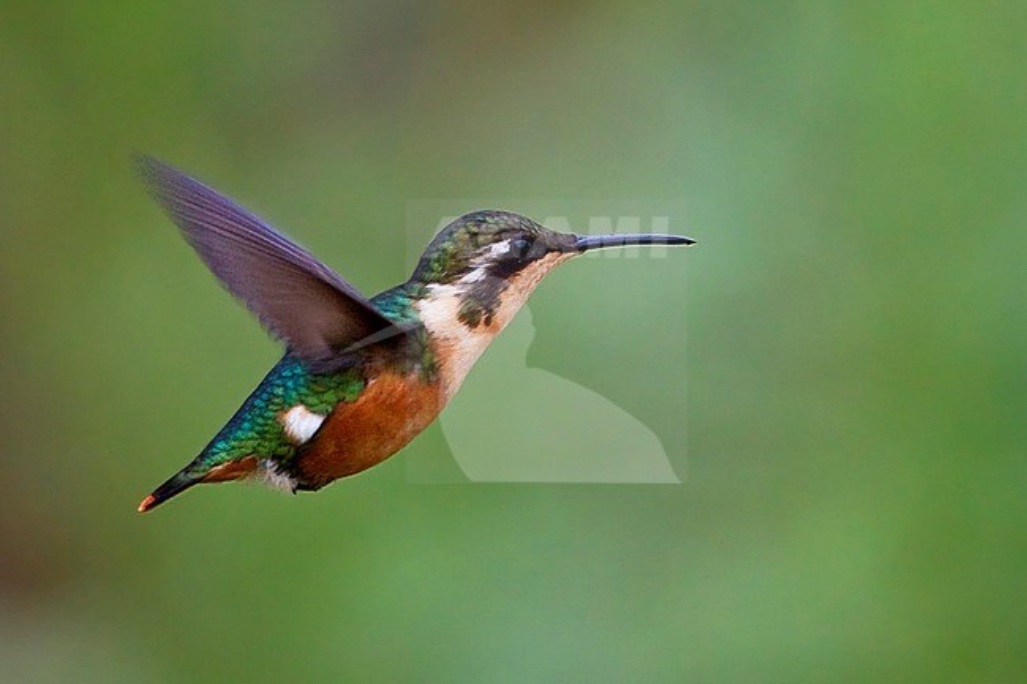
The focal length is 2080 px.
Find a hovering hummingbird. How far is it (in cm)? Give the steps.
Position in the image: (356, 337)
Endpoints: (142, 503), (692, 242)
Apparent size = sqrt((692 - 142)^2 + (503 - 242)^2) = 609 px
True size ≈ 7.5 cm
Depth = focal length * true size / apparent size = 2080 * 7.5 / 609 = 25.6 cm
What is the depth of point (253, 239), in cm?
24.1
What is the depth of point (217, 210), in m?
0.243
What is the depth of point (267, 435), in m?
0.274
